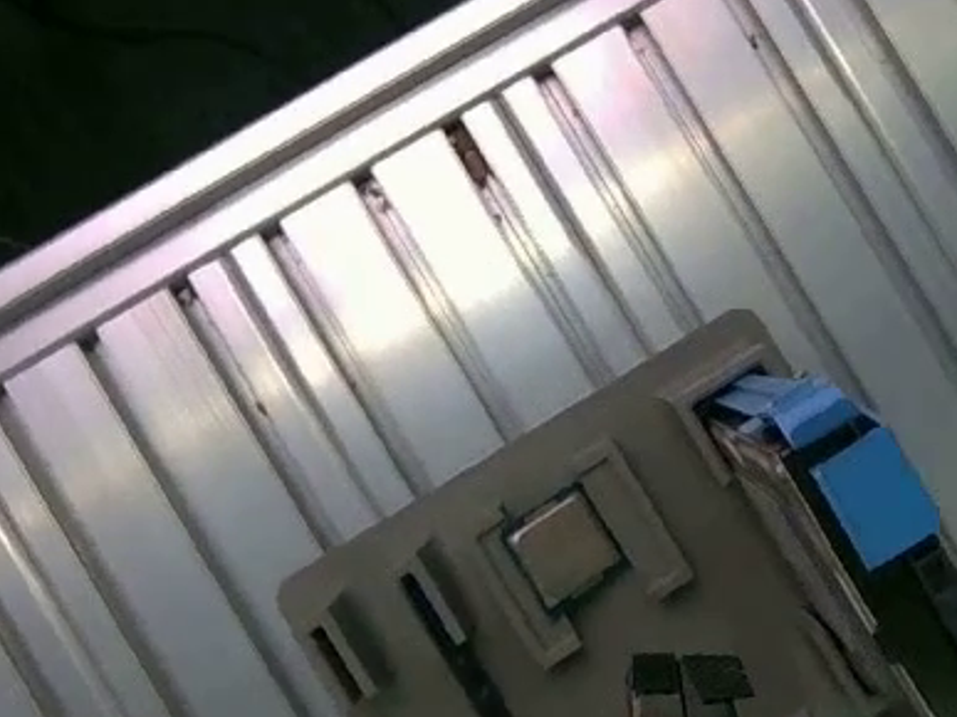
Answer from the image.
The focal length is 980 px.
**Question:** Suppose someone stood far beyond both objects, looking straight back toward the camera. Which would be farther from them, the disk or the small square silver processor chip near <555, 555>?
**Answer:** the disk

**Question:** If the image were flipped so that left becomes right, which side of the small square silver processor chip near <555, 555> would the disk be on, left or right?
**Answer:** left

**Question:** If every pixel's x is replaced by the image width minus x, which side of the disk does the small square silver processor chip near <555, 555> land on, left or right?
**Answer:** right

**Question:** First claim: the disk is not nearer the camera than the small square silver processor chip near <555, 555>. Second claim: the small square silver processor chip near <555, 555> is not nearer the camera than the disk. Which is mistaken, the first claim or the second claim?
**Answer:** the first claim

